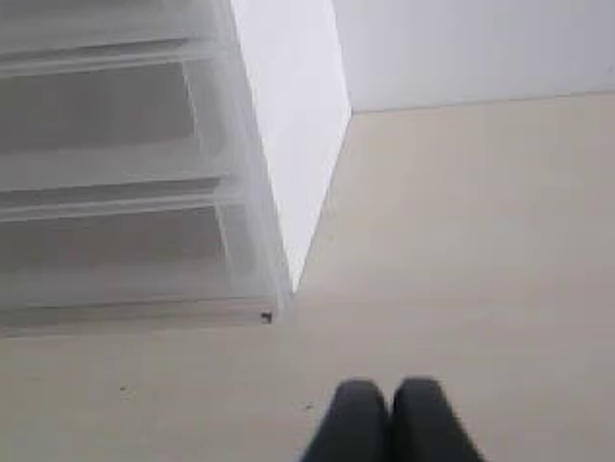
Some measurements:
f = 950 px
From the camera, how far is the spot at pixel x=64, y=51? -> I'd estimate 45.3 centimetres.
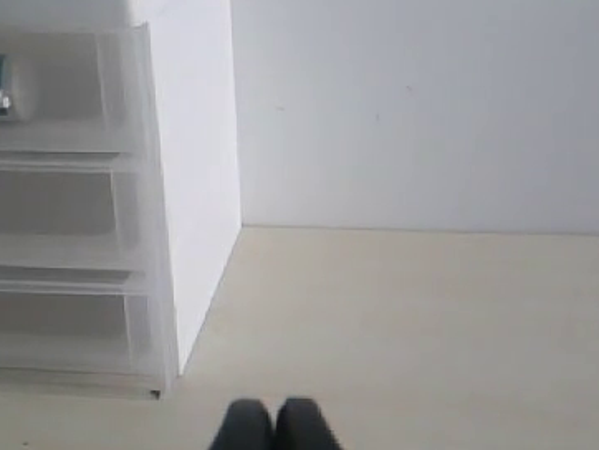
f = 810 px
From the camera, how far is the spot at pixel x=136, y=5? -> I'd estimate 40.5 centimetres.
